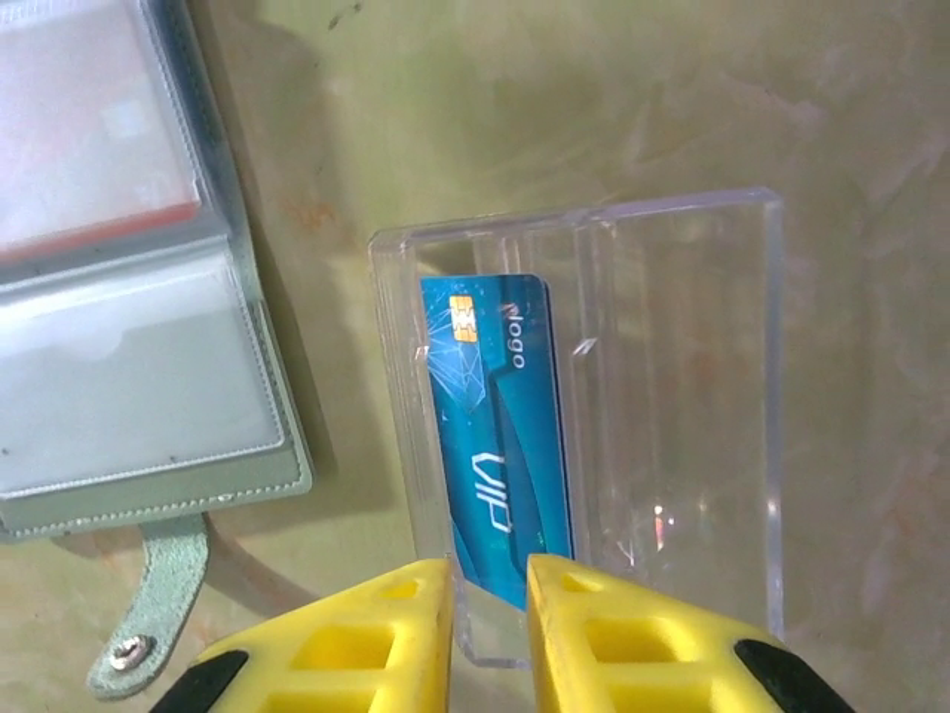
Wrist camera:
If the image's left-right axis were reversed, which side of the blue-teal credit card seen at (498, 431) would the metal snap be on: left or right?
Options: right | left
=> right
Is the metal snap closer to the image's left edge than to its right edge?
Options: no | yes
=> yes
